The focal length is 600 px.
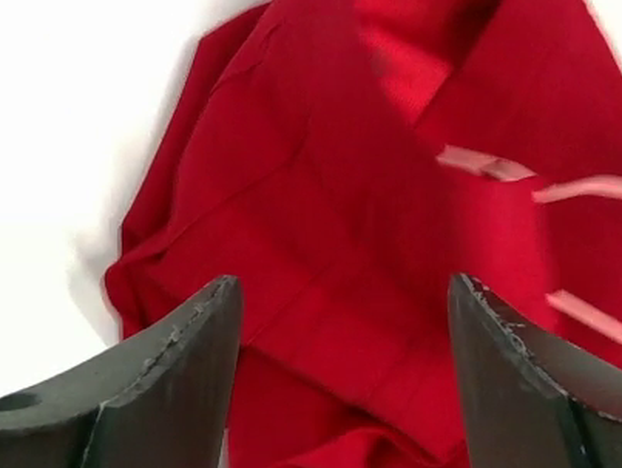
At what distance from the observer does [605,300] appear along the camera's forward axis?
0.302 metres

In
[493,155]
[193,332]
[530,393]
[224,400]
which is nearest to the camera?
[530,393]

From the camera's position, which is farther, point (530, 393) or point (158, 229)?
point (158, 229)

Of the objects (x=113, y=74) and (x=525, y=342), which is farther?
(x=113, y=74)

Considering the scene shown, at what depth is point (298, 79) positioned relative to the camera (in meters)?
0.250

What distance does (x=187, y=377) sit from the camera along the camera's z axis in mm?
101

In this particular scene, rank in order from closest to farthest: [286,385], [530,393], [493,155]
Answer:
1. [530,393]
2. [286,385]
3. [493,155]

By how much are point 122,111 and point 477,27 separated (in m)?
0.190

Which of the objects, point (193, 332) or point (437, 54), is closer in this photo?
point (193, 332)

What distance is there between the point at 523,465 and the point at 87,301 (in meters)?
0.221

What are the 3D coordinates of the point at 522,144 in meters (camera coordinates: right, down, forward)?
(0.109, -0.046, 0.303)

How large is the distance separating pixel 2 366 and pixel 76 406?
20.6 centimetres

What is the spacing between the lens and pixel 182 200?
25.0cm

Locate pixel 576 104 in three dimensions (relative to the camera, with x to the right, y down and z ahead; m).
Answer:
(0.141, -0.069, 0.308)

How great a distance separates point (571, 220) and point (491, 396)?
9.12 inches

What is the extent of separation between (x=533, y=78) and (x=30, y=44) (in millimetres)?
240

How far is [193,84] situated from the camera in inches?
10.87

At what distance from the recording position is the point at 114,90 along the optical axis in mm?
275

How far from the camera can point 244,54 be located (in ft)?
0.851

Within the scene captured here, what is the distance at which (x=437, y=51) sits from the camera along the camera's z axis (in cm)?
31.6

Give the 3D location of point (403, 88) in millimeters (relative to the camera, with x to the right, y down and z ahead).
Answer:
(48, -74, 305)

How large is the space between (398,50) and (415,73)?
1.5 cm

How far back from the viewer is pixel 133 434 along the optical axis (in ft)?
0.257
